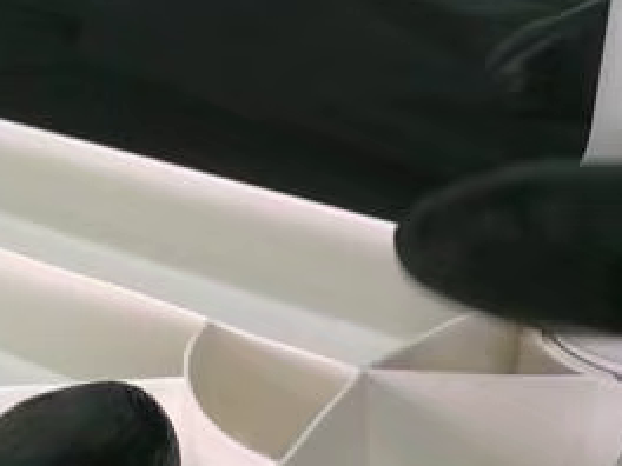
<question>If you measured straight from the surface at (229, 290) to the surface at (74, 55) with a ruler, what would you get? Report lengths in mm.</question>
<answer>The surface at (229, 290) and the surface at (74, 55) are 216 mm apart.</answer>
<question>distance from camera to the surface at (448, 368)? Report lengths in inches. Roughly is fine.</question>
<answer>The estimated depth of the surface at (448, 368) from the camera is 7 in.</answer>
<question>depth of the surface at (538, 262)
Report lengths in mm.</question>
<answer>Measured from the camera, the surface at (538, 262) is 147 mm away.</answer>
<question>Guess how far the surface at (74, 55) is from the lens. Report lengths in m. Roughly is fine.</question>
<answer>The surface at (74, 55) has a depth from the camera of 0.42 m.</answer>
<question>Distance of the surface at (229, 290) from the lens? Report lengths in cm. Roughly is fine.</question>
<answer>Looking through the camera, the surface at (229, 290) is about 24 cm away.</answer>
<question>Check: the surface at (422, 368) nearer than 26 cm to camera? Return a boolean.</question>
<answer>True</answer>
